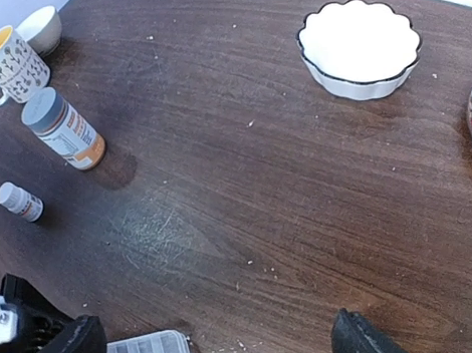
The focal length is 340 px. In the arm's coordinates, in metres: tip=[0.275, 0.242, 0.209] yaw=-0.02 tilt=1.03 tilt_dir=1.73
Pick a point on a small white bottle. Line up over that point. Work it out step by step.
Small white bottle: pixel (21, 203)
Where the gripper would land: (289, 344)
Error right in the picture: about -0.299 m
Error up in the picture: about 0.155 m
Picture right, in the arm's axes = (cos(yaw), sin(yaw)) = (cos(-0.02), sin(-0.02)) = (1.000, -0.020)
Picture up, in the arm's axes = (-sin(yaw), cos(yaw)) = (0.020, 1.000)
Move = error right * picture right + error up * picture up = -0.299 * (1.000, -0.020) + 0.155 * (0.020, 1.000) = (-0.296, 0.161) m
New position = tip + move = (0.275, 0.242) + (-0.296, 0.161) = (-0.021, 0.403) m
Length of the move = sqrt((-0.296)^2 + 0.161^2) = 0.337 m
Lined up before moving (within 0.02 m)? 0.337 >= 0.02, so no
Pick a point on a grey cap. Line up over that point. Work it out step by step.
Grey cap: pixel (43, 107)
Where the gripper would land: (289, 344)
Error right in the picture: about -0.214 m
Error up in the picture: about 0.223 m
Picture right, in the arm's axes = (cos(yaw), sin(yaw)) = (cos(-0.02), sin(-0.02)) = (1.000, -0.020)
Picture up, in the arm's axes = (-sin(yaw), cos(yaw)) = (0.020, 1.000)
Move = error right * picture right + error up * picture up = -0.214 * (1.000, -0.020) + 0.223 * (0.020, 1.000) = (-0.210, 0.227) m
New position = tip + move = (0.275, 0.242) + (-0.210, 0.227) = (0.065, 0.469) m
Length of the move = sqrt((-0.210)^2 + 0.227^2) = 0.309 m
Lined up before moving (within 0.02 m)? 0.309 >= 0.02, so no
